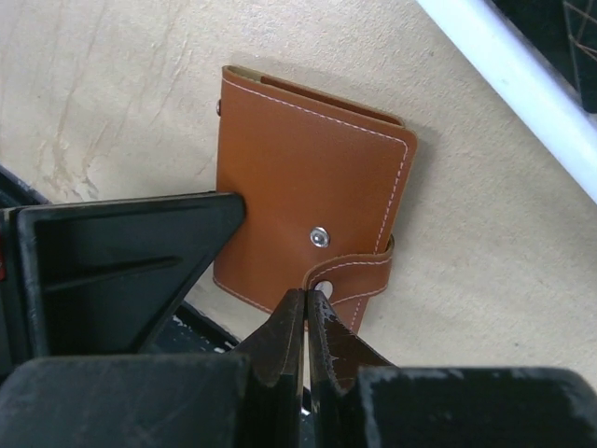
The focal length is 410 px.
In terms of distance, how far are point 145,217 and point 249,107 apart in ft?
0.183

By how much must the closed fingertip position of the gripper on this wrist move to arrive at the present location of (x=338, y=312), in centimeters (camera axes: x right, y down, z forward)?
(1.4, 0.9, 2.4)

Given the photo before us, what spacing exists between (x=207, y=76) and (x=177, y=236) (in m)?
0.068

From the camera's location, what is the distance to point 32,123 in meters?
0.239

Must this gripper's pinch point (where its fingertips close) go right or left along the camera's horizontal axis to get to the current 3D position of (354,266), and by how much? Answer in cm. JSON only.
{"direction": "right", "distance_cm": 1.8}

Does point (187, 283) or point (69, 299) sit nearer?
point (69, 299)

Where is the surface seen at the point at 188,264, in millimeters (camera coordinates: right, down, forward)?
(-43, 16, 161)

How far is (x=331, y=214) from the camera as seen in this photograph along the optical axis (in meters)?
0.157

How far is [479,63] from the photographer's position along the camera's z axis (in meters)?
0.086

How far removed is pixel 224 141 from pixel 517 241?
0.386 ft

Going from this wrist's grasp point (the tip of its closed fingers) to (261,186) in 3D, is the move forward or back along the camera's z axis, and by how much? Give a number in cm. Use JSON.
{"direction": "forward", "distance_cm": 1.9}

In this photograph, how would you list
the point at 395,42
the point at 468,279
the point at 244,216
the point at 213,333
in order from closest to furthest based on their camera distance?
the point at 395,42 → the point at 468,279 → the point at 244,216 → the point at 213,333

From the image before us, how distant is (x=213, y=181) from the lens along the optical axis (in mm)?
194

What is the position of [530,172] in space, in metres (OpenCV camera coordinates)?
(0.076, -0.017, 0.129)

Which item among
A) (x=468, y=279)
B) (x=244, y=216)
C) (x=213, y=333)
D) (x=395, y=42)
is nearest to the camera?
(x=395, y=42)

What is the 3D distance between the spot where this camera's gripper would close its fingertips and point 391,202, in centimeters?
4.7

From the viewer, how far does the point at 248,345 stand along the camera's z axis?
3.49 inches

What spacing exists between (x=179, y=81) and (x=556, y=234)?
0.159m

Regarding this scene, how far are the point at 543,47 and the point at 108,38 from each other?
0.577 ft

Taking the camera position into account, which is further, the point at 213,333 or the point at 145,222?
the point at 213,333

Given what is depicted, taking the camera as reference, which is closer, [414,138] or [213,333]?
[414,138]

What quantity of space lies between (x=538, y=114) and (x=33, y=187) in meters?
0.292

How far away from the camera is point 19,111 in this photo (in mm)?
239

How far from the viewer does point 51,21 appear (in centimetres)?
19.5

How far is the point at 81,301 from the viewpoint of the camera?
0.447 feet

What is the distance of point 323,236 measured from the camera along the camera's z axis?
0.162 meters

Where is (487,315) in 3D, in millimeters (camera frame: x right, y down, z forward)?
(76, 36, 159)
